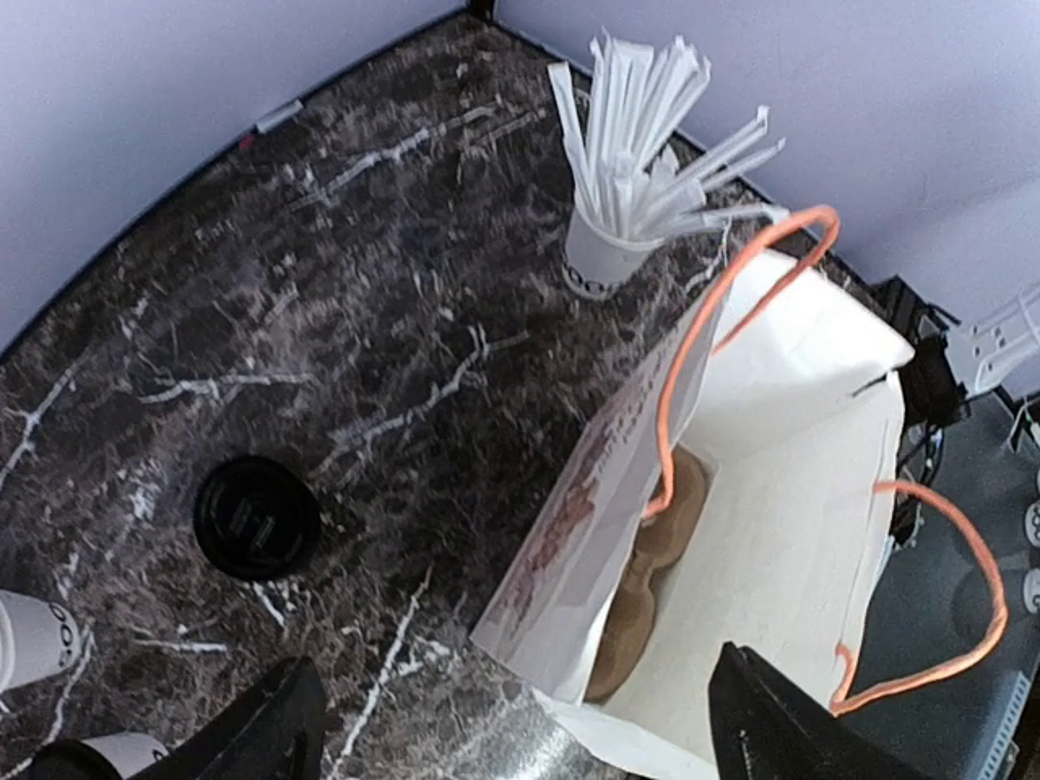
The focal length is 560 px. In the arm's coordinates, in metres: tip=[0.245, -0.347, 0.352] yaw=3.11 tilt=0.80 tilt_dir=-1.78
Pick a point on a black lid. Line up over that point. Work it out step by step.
Black lid: pixel (257, 519)
Going straight down, the gripper lands at: (443, 618)
Offset right in the picture ≈ -0.140 m
Offset up in the picture ≈ 0.067 m
Picture right, in the arm's axes = (cos(yaw), sin(yaw)) = (cos(3.11), sin(3.11)) = (-1.000, 0.032)
Picture up, in the arm's axes = (-sin(yaw), cos(yaw)) = (-0.032, -1.000)
Move = offset right × picture right + offset up × picture up = -0.140 × (-1.000, 0.032) + 0.067 × (-0.032, -1.000) = (0.138, -0.071) m
New position = tip + move = (0.245, -0.347) + (0.138, -0.071) = (0.383, -0.418) m
Distance to move = √(0.138² + (-0.071)²) = 0.155 m
Lined up already (within 0.02 m)? 0.155 ≥ 0.02, so no
